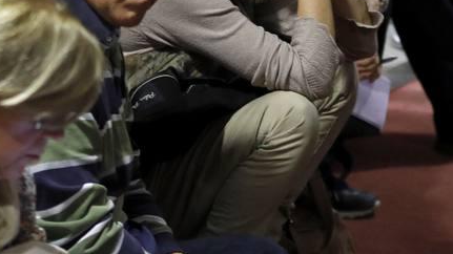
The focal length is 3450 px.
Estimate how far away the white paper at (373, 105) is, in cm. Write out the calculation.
Endpoints: (383, 74), (373, 127)
Actual size: about 11.3 cm
Size in the image = sqrt((383 - 373)^2 + (127 - 74)^2) = 54 px
Depth = focal length * actual size / size in the image = 3450 * 11.3 / 54 = 721.9 cm
